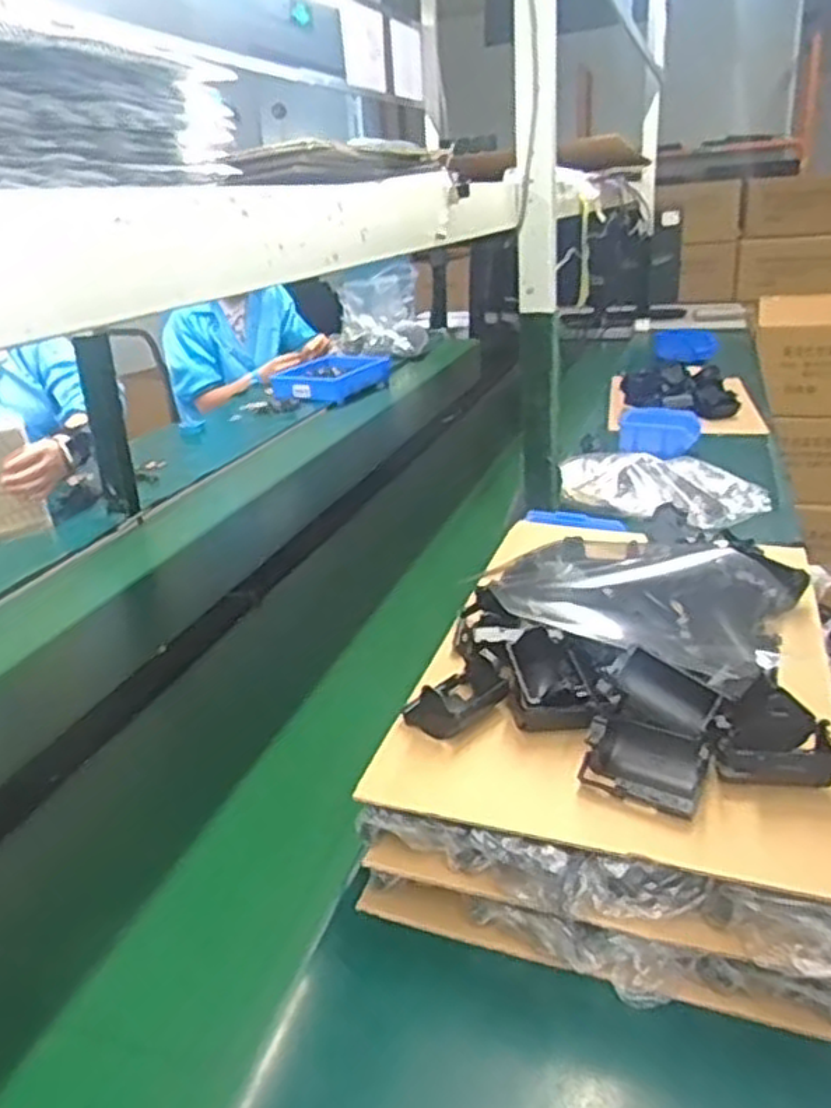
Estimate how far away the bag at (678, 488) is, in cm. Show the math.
Opposite edges: (559, 472), (772, 504)
True size ≈ 31.0 cm
Apparent size = √((772 − 559)² + (504 − 472)²) = 215 px
Focal length ≈ 870 px
Distance = focal length × true size ÷ apparent size = 870 × 31.0 ÷ 215 = 125.4 cm
